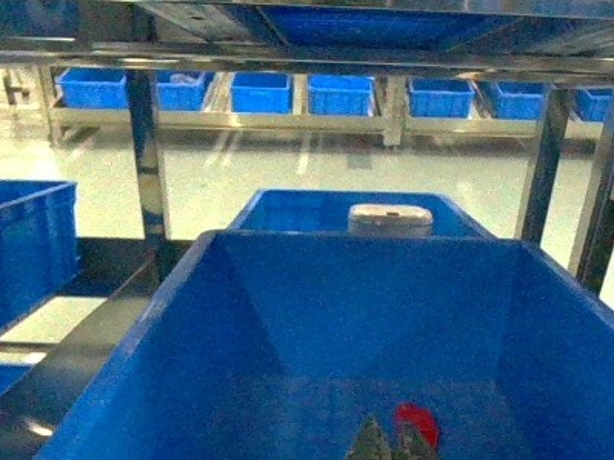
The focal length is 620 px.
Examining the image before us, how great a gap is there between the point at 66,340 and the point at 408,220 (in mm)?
518

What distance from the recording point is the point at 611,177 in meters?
0.993

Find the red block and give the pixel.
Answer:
[419,423]

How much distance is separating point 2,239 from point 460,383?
0.642 metres

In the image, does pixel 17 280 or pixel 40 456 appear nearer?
pixel 40 456

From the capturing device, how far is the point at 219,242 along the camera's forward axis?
66.4 centimetres

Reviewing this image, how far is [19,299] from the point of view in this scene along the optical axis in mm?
910

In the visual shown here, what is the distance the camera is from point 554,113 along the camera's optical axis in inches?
39.79

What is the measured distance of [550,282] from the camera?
569mm

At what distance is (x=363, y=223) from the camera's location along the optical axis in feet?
3.183

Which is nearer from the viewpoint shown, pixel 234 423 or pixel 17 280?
pixel 234 423

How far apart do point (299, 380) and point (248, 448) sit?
0.451 feet

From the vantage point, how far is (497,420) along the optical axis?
2.032 feet

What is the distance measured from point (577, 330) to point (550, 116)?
1.977 ft

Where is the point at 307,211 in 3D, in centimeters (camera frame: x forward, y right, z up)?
(111.1, 0.1, 3.1)

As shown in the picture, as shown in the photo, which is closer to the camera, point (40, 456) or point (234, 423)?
point (40, 456)

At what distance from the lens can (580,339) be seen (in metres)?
0.488

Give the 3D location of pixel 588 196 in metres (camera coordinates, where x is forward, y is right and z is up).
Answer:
(1.039, 0.479, 0.057)
